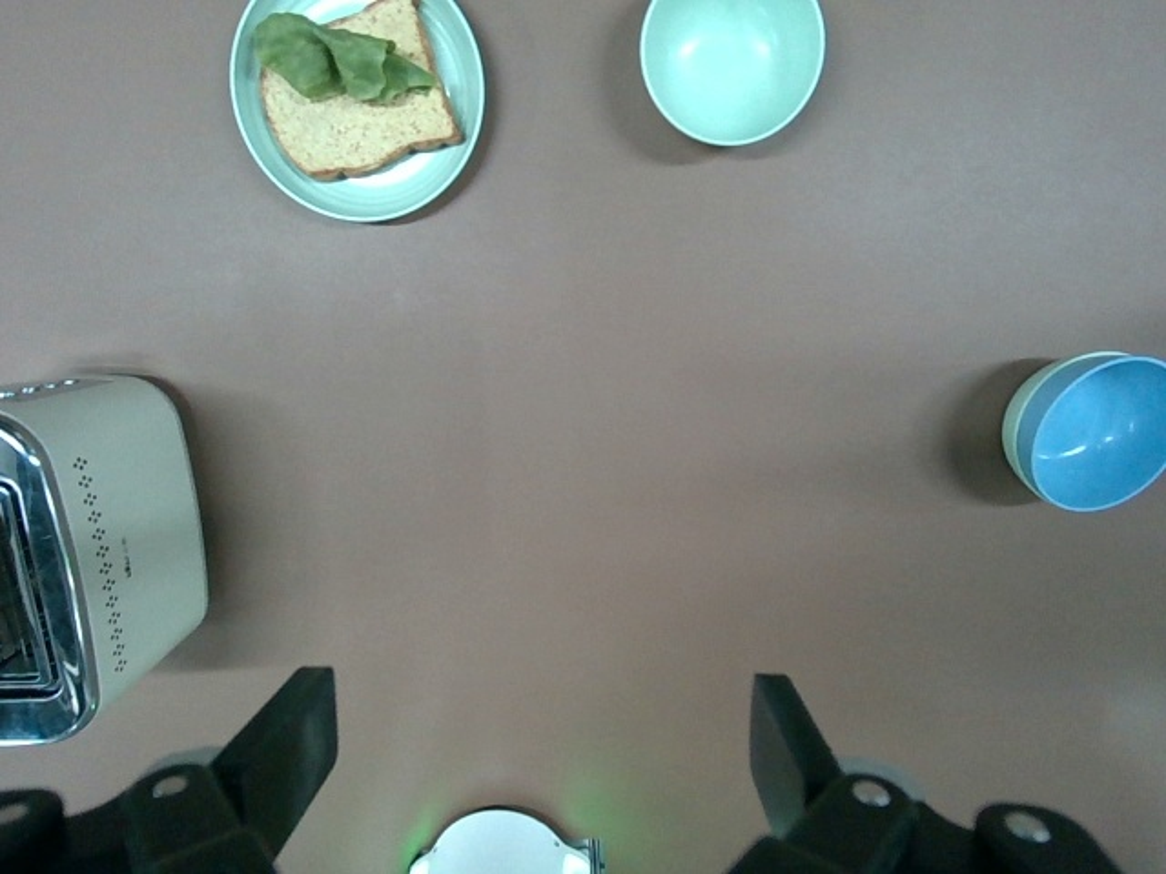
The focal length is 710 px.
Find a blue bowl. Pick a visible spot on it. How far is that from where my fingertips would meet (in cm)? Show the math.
Where the fingertips would meet: at (544, 711), depth ≈ 16.4 cm
Blue bowl: at (1099, 430), depth ≈ 60.5 cm
Ahead = object depth - fingertip depth = 60.5 - 16.4 = 44.1 cm
Right of the fingertips ≈ 45.2 cm
Down from the fingertips ≈ -7.5 cm
Total distance = √(ahead² + right² + down²) = √(44.1² + 45.2² + (-7.5)²) = 63.6 cm
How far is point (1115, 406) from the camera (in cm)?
59.6
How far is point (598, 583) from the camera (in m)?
0.667
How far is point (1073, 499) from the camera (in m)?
0.591
